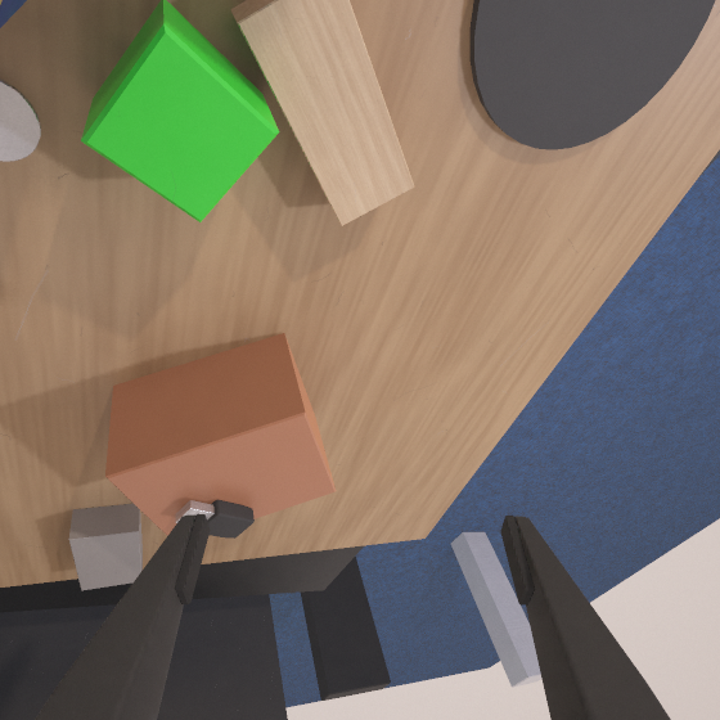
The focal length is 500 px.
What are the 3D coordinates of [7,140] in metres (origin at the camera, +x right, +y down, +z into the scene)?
(-0.107, -0.067, 0.152)

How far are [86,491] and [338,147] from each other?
23.2 cm

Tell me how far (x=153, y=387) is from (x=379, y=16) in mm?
170

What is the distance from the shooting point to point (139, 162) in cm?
13.5

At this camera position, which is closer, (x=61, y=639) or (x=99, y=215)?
(x=99, y=215)

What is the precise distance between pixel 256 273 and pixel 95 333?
72mm

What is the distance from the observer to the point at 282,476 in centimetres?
22.8

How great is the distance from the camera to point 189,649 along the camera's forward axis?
0.51m

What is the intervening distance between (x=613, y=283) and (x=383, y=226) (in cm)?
14.8

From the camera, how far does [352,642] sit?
1921mm

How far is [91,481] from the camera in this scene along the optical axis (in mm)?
272

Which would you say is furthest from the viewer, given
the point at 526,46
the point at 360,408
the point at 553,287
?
the point at 360,408

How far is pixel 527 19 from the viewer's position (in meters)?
0.17

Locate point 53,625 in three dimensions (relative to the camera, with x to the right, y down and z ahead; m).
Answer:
(-0.289, 0.250, 0.471)

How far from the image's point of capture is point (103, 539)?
279 mm

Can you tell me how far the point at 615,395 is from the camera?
210.9 cm

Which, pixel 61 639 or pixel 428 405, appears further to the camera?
pixel 61 639
